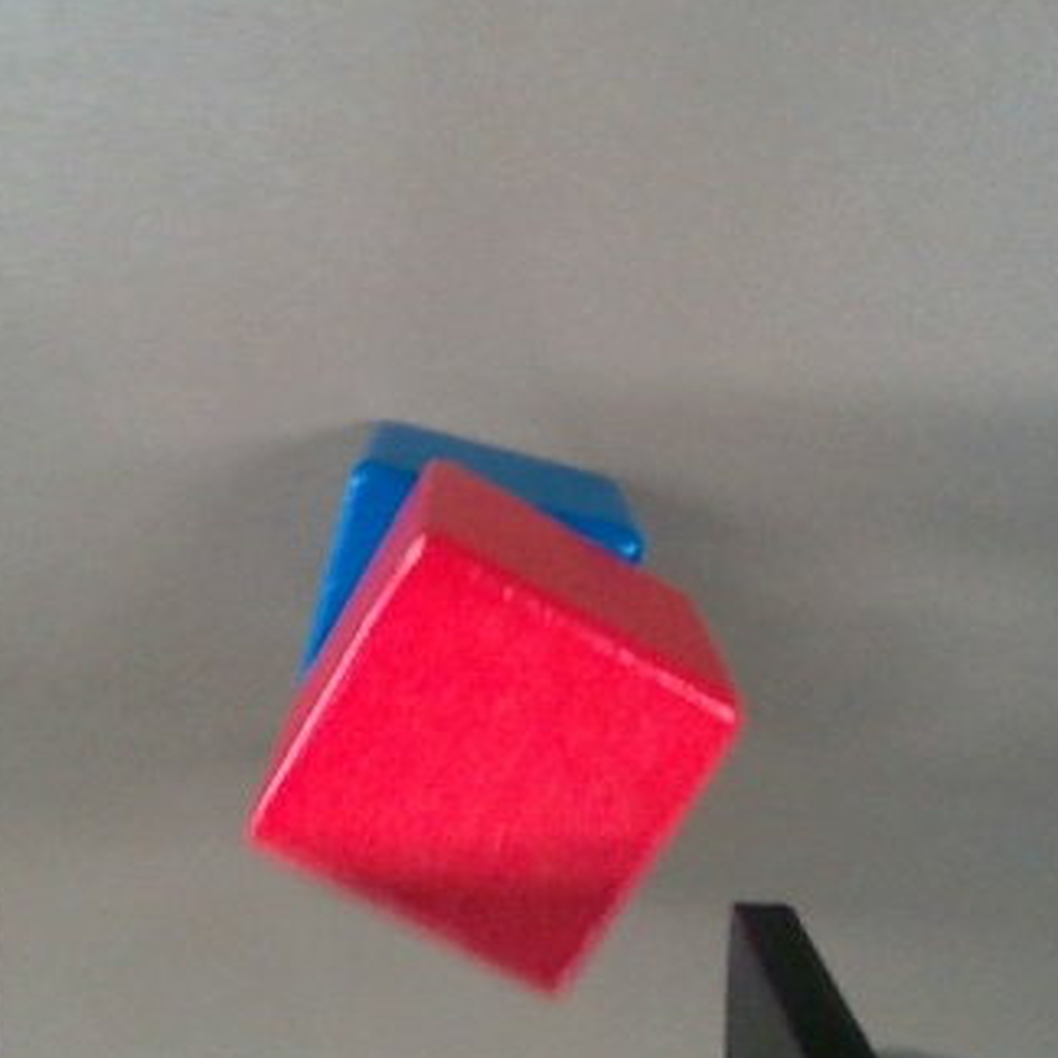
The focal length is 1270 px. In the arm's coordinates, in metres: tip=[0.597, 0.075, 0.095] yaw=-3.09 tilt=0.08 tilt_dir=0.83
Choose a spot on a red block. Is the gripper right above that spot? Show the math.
Red block: at (517, 706)
Spot straight below the gripper: (378, 909)
Gap right in the image ≈ 0.019 m
Gap up in the image ≈ 0.029 m
Image right, in the arm's axes = (cos(yaw), sin(yaw)) = (cos(-3.09), sin(-3.09)) = (-0.999, -0.052)
Image up, in the arm's axes = (-sin(yaw), cos(yaw)) = (0.052, -0.999)
Move = gap right × image right + gap up × image up = 0.019 × (-0.999, -0.052) + 0.029 × (0.052, -0.999) = (-0.017, -0.030) m
Goal = tip + move = (0.597, 0.075) + (-0.017, -0.030) = (0.580, 0.045) m
Length of the move = √((-0.017)² + (-0.030)²) = 0.034 m
Lined up (within 0.02 m)? 0.034 ≥ 0.02, so no
